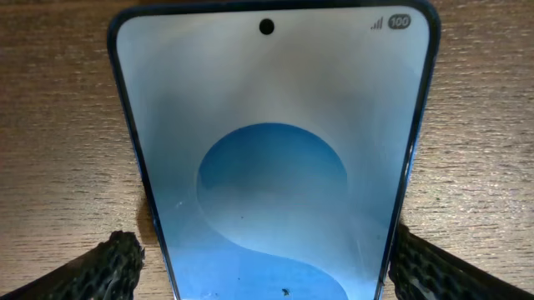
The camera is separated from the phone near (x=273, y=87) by 7 centimetres.
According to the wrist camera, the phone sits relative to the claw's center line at 6 centimetres up.
